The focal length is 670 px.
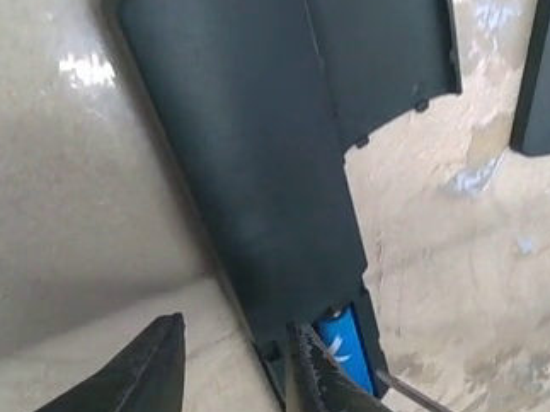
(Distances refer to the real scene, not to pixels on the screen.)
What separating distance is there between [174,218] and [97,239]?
1.8 cm

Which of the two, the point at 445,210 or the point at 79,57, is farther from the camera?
the point at 445,210

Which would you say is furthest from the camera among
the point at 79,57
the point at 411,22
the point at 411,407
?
the point at 411,407

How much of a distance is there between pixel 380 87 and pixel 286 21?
0.129 ft

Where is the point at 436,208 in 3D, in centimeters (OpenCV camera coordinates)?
(4.9, 0.1, 20.1)

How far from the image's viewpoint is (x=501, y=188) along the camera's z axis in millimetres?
213

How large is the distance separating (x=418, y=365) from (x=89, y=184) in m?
0.142

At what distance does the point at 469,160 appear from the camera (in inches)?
7.85

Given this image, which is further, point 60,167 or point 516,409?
point 516,409

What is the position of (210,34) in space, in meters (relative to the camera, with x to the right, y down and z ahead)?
(-0.012, -0.032, 0.125)

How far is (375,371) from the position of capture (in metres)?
0.198

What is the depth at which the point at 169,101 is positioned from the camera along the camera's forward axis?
5.02 inches

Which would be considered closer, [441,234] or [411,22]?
[411,22]

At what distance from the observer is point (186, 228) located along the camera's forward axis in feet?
0.514

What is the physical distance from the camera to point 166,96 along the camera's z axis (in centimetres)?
12.7

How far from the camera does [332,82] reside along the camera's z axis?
0.154 meters

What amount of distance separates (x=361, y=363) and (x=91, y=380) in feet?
0.347

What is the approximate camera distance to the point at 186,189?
150 mm

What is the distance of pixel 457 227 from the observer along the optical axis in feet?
0.689

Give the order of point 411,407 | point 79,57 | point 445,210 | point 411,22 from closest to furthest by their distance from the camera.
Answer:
point 79,57
point 411,22
point 445,210
point 411,407

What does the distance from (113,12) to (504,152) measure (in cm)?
13.4

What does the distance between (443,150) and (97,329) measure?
107 mm

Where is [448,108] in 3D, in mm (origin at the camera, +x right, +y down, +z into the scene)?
(48, -27, 185)
